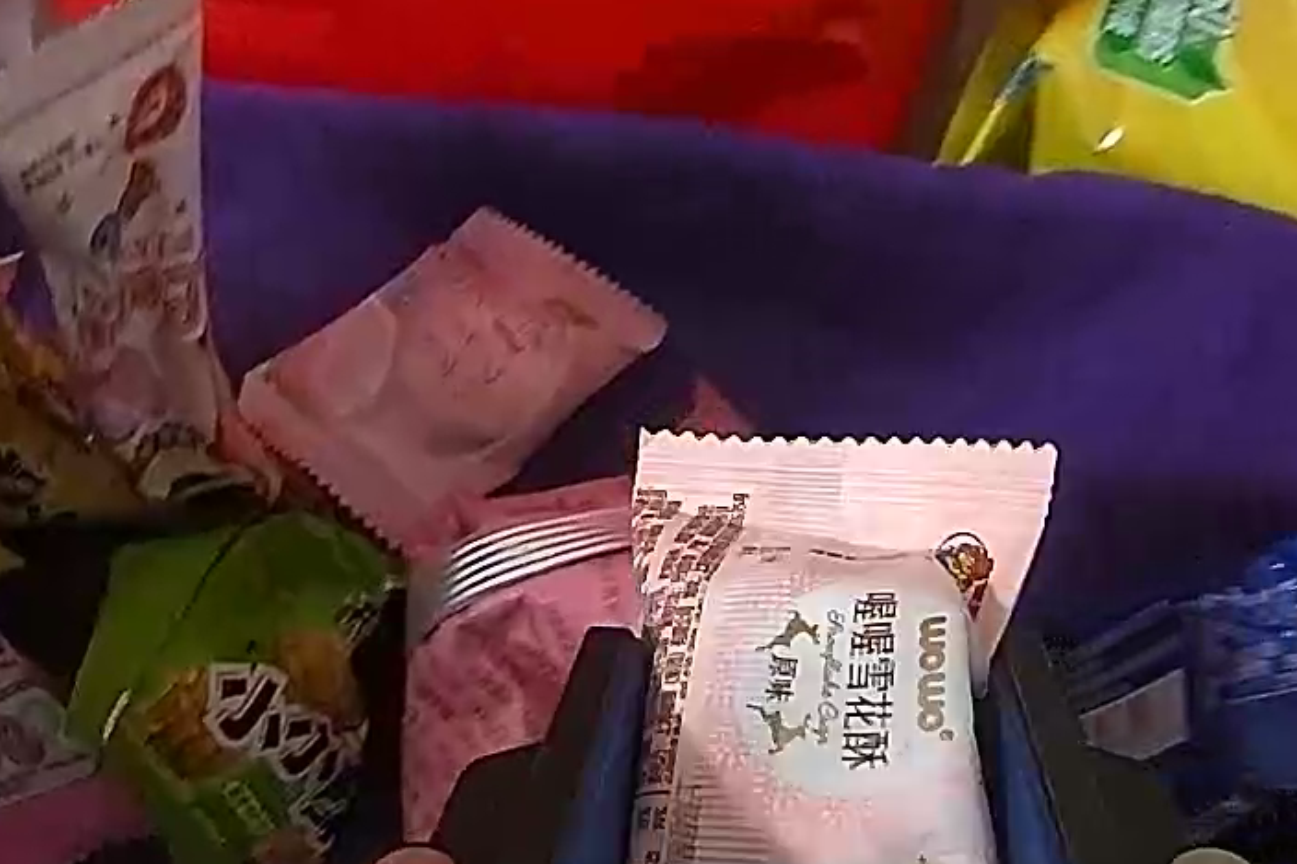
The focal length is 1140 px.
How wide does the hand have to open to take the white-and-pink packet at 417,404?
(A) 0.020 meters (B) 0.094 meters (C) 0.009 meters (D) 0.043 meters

D

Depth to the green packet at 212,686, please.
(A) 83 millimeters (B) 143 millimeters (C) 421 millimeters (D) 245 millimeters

B

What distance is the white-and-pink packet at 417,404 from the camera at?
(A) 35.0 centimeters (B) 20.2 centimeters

B

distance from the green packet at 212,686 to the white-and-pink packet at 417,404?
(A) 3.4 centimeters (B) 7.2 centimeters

B

